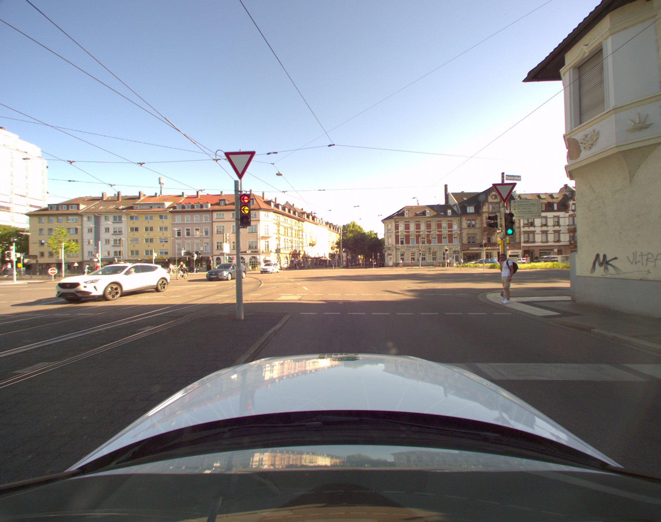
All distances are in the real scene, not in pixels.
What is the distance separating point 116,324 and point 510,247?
225 feet

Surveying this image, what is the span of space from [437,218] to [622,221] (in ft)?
178

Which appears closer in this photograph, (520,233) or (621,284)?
(621,284)

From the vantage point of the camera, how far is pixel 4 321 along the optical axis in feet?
21.8

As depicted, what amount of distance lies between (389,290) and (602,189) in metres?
7.86

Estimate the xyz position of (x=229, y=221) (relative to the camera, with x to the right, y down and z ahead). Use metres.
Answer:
(-24.91, -8.84, 58.15)

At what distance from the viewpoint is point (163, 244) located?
58.4m

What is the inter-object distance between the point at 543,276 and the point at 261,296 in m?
20.6

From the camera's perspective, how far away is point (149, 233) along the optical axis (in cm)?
5846

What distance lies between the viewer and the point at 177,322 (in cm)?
605

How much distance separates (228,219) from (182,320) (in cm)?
5726

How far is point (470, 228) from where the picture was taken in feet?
188

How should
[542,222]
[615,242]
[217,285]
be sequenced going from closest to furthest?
[615,242], [217,285], [542,222]

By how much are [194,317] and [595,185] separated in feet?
37.8

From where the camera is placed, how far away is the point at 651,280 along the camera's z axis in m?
5.73

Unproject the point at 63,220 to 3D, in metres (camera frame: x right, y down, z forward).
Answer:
(-64.67, -9.23, 58.85)

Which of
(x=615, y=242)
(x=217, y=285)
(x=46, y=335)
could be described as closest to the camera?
(x=46, y=335)

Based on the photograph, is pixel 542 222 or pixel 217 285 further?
pixel 542 222

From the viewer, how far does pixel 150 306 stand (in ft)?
27.9

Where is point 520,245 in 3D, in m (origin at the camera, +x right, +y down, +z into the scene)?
(42.61, -3.13, 56.96)

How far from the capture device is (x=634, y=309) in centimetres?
606

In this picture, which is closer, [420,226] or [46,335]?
[46,335]

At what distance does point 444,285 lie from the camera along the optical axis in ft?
45.5
